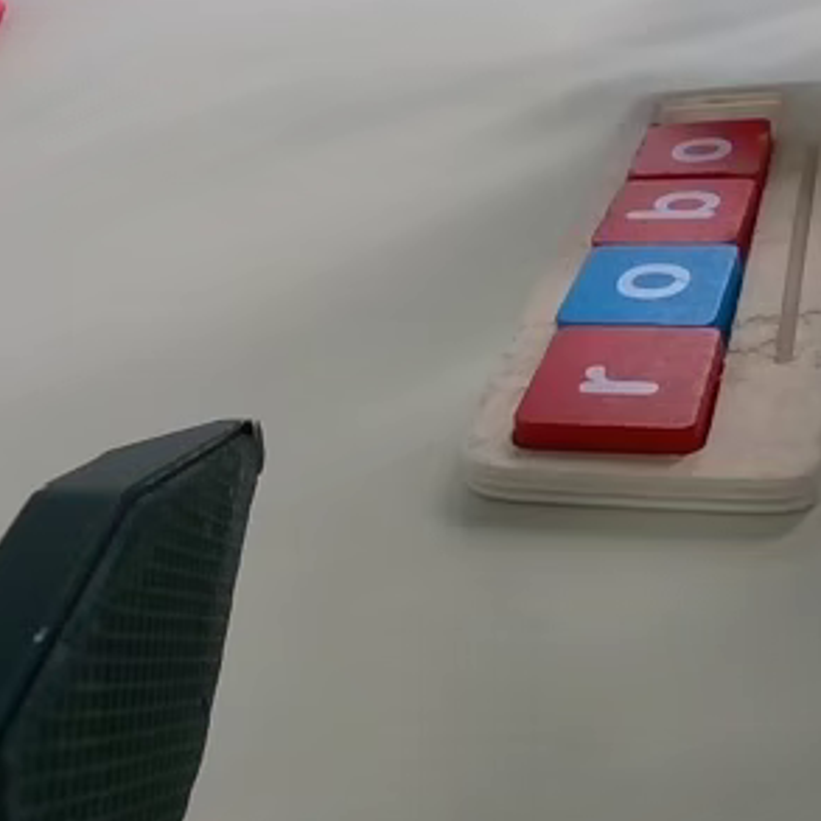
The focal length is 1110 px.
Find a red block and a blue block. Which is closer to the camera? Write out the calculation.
Red block: pixel (673, 208), depth: about 22.3 cm
Blue block: pixel (629, 287), depth: about 19.8 cm
Comparison: 19.8 < 22.3
Answer: blue block
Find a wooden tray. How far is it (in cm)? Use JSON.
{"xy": [760, 463], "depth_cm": 16.0}
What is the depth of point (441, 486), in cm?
18.0
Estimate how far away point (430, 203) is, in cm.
26.8
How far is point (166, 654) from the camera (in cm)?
7.7
